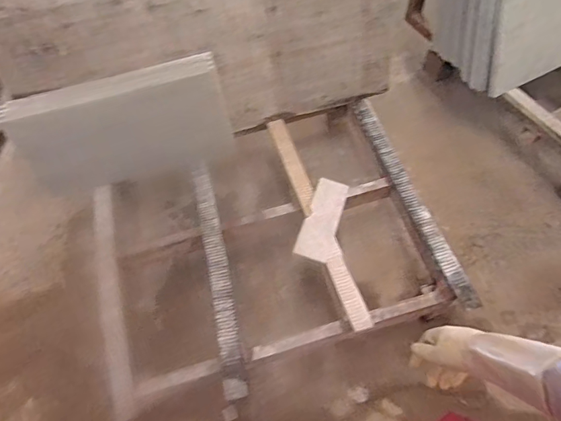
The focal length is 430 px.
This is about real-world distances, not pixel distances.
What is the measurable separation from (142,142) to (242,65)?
1.341ft

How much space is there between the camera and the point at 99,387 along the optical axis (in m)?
1.260

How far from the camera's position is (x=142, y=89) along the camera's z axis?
131.9cm

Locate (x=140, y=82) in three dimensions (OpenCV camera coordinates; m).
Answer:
(-0.421, -0.384, 1.305)

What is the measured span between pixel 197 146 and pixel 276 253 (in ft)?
1.481

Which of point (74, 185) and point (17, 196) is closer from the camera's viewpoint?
point (74, 185)

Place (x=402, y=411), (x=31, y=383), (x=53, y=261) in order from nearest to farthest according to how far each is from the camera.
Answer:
(x=402, y=411) < (x=31, y=383) < (x=53, y=261)

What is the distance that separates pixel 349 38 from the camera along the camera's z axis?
4.546ft

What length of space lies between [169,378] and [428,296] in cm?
72.9

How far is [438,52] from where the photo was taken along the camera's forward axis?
66.69 inches

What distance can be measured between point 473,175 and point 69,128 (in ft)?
4.669

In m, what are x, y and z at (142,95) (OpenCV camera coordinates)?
(-0.422, -0.352, 1.327)

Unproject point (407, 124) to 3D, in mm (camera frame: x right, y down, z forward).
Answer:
(540, -363, 1804)

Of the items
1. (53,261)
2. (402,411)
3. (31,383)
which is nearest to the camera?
(402,411)

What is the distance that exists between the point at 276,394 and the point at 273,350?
0.178 metres

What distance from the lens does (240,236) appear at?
1403 mm

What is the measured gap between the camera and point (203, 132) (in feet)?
4.754

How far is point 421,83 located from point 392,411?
128.1cm

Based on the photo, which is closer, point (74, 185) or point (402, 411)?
point (402, 411)

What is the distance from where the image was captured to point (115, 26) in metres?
1.179

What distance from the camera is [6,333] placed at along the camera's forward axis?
1344mm

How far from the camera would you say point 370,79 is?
1.509 metres
